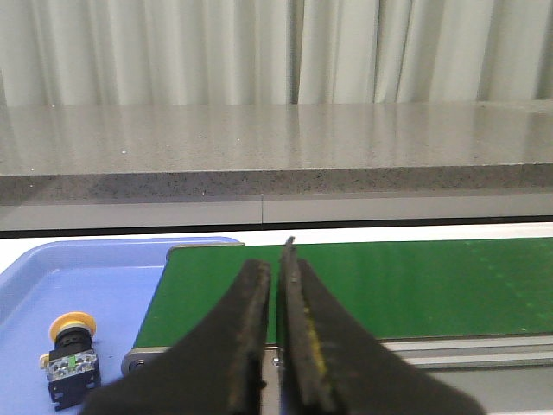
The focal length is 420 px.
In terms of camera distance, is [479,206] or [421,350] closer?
[421,350]

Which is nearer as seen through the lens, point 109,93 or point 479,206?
point 479,206

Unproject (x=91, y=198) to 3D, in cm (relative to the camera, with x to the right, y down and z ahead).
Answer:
(-26.4, 1.4, 60.5)

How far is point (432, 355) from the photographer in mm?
311

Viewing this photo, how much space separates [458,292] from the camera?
36.0cm

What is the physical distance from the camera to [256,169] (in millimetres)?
608

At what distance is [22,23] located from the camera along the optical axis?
1091mm

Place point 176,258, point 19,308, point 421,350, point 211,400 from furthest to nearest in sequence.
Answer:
point 19,308
point 176,258
point 421,350
point 211,400

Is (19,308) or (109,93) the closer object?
(19,308)

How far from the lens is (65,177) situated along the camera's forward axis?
0.591 metres

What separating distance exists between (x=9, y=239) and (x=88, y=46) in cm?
70.3

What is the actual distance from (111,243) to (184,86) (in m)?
0.725

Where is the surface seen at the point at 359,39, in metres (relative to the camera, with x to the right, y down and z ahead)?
(0.220, -0.400, 1.144)

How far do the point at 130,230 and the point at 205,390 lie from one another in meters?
0.614

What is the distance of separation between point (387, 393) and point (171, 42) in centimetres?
118.9

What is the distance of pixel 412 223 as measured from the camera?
645mm

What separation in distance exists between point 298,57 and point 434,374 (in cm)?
99.3

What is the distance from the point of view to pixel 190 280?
38.5 centimetres

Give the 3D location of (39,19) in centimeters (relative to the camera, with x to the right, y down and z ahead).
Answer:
(-61.3, -43.5, 110.1)

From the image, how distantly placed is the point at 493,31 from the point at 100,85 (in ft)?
3.560

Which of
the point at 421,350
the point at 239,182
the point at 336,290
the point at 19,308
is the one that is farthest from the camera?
the point at 239,182

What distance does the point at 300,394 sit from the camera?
7.1cm

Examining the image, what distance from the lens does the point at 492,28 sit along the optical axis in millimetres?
1149
